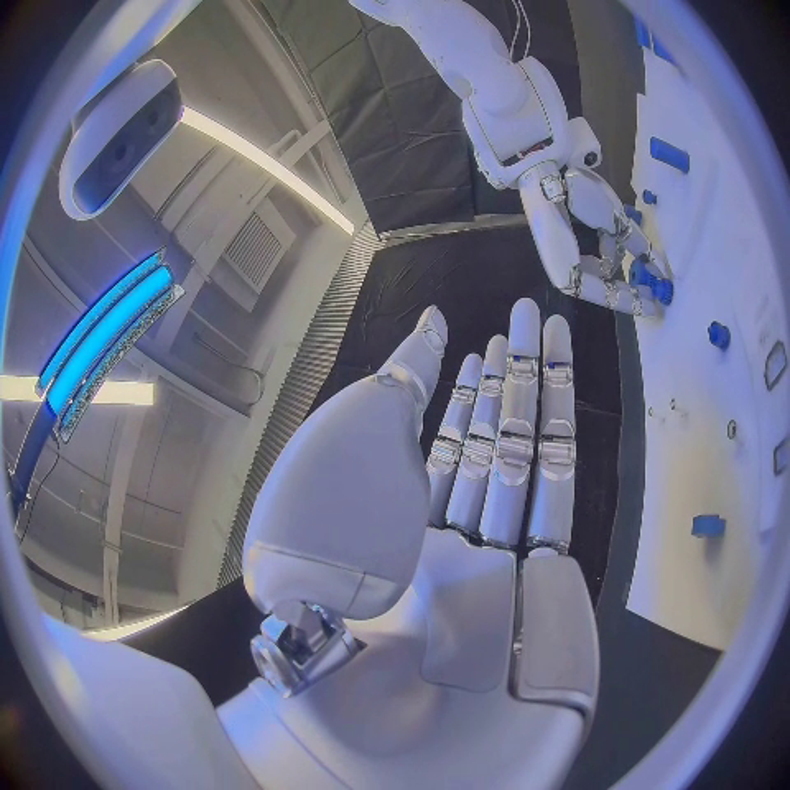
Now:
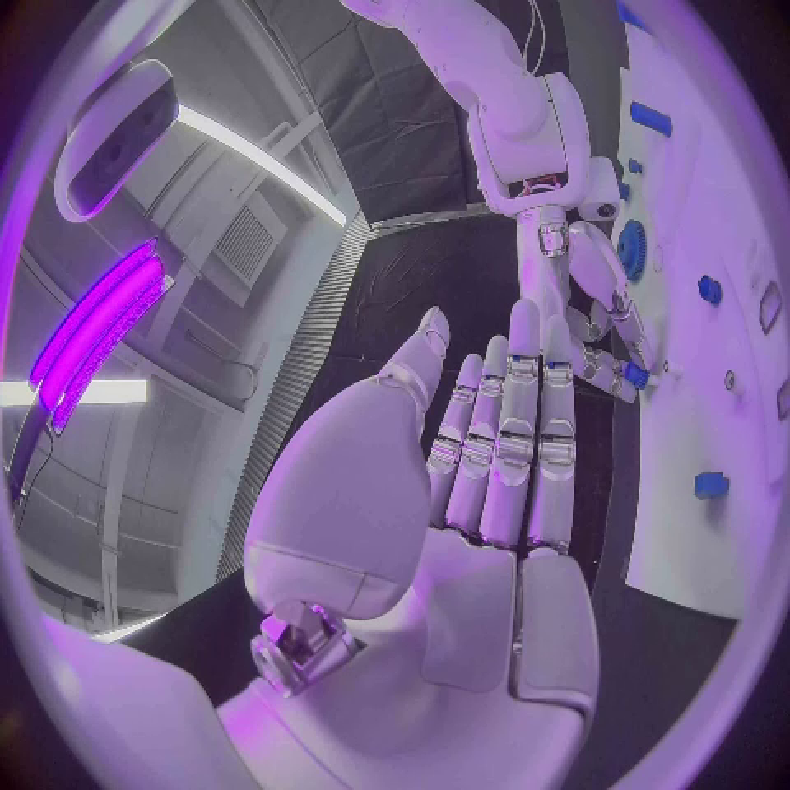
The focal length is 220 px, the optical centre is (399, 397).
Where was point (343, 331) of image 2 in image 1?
[350, 340]
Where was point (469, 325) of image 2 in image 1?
[476, 338]
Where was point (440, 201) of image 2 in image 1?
[448, 213]
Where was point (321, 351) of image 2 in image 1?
[328, 359]
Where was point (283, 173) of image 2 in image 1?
[291, 180]
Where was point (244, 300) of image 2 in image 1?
[252, 305]
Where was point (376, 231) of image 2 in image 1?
[384, 241]
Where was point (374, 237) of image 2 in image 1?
[382, 247]
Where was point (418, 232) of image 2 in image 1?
[426, 243]
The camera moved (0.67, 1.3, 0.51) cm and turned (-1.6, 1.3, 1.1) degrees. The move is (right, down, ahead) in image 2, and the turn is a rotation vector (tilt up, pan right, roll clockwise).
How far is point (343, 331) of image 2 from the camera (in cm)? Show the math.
Match in image 1: (350, 340)
Lens distortion: too large to triangulate
Depth ≈ 123.2 cm
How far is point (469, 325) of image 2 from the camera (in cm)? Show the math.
Match in image 1: (476, 338)
Lens distortion: too large to triangulate
Depth ≈ 82.7 cm
